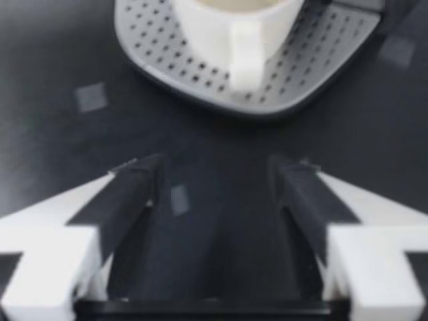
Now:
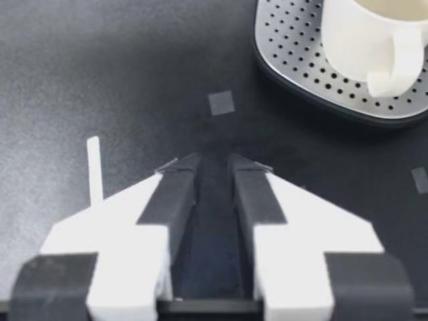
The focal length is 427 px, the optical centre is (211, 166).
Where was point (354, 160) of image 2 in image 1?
[234, 155]
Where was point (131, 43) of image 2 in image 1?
out of view
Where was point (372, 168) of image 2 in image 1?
[253, 162]
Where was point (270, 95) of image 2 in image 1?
[145, 87]
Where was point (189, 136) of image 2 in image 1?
[57, 137]
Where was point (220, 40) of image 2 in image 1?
[89, 26]
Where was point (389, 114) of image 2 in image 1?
[260, 106]
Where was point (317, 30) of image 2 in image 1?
hidden
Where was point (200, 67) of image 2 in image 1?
[67, 58]
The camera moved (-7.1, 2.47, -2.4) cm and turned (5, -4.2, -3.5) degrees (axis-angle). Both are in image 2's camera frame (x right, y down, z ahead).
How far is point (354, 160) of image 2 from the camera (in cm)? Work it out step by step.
Match in image 1: (234, 155)
Lens distortion: small
Corrected for the turn = (234, 155) rotated by (-5, 4.2, 3.5) degrees = (265, 195)
Shift in x = 265 - 354 = -89 px
Pixels from centre = 265 - 211 = 54 px
Depth = (focal length × move right - pixels from centre × move ahead) / shift = (427 × (-7.1) - 54 × (-2.4)) / (-89) = (-3031.7 - (-129.6)) / (-89) = -2902.1 / (-89) = 32.6 cm
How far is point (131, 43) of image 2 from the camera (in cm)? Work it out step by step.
Match in image 1: out of view, so can't triangulate
Depth by eye ≈ 37.1 cm
